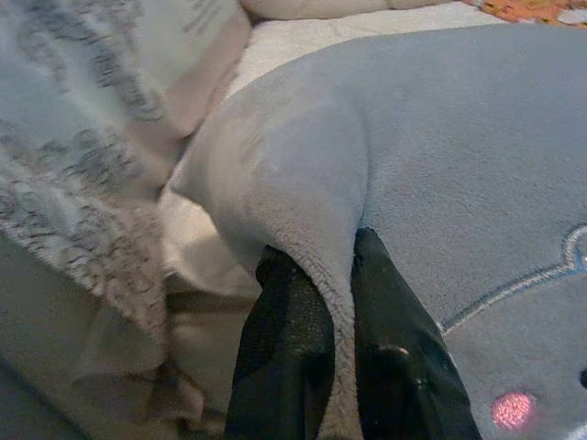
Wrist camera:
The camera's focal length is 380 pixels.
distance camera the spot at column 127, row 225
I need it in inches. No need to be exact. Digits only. 13
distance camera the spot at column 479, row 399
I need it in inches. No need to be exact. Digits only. 4
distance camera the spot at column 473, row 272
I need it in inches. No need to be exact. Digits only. 4
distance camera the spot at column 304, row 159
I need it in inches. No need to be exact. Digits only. 3
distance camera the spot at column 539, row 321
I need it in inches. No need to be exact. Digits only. 4
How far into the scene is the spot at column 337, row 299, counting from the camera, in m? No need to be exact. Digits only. 0.06
